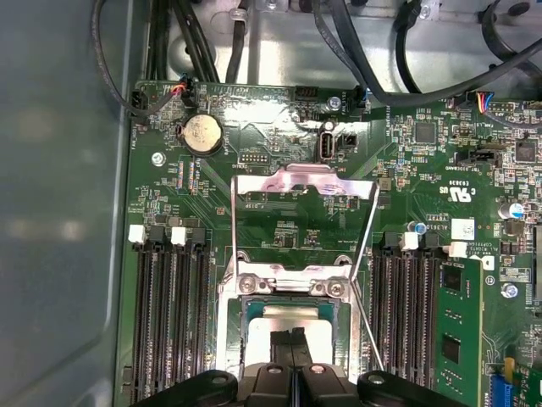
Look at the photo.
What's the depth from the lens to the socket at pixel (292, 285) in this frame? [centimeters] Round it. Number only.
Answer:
17
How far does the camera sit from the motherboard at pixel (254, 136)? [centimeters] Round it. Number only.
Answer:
18
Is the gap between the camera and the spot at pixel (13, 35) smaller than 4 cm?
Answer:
no
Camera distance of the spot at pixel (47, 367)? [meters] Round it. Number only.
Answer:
0.12
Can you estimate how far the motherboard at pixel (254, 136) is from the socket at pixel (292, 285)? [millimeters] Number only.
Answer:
82
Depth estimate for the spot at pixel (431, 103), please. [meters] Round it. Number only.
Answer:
0.19
